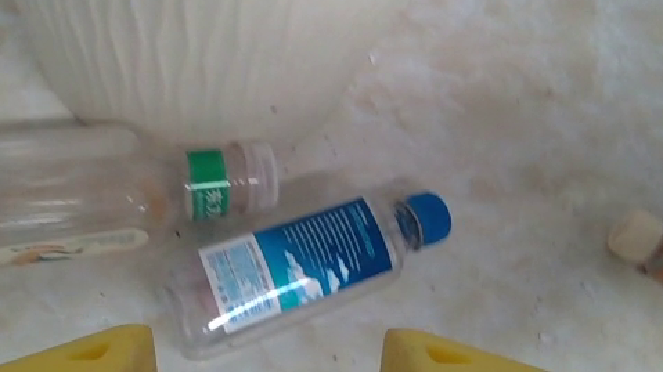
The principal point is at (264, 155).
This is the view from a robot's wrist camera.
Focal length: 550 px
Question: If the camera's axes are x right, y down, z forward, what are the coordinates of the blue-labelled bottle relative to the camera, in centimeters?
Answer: (1.8, 5.1, 26.1)

